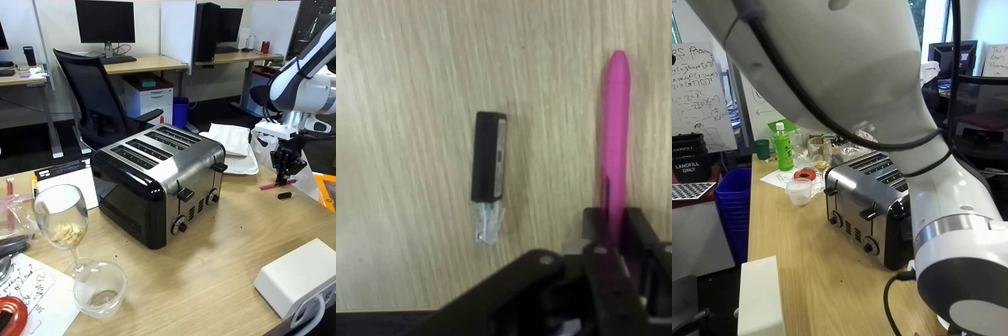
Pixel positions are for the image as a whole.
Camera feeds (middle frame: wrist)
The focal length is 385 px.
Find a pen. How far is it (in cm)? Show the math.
Position in the image: (616, 117)
Opposite edges: (601, 147), (627, 148)
Apparent size = sqrt((627 - 601)^2 + (148 - 147)^2) = 26 px
Real size: about 1.0 cm
Depth = focal length * real size / apparent size = 385 * 1.0 / 26 = 14.8 cm
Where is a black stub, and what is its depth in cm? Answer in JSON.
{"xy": [486, 157], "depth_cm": 16.0}
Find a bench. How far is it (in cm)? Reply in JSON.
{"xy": [369, 223], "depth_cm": 19.3}
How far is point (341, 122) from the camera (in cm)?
18.7
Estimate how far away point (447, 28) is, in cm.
17.0
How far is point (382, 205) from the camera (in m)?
0.19
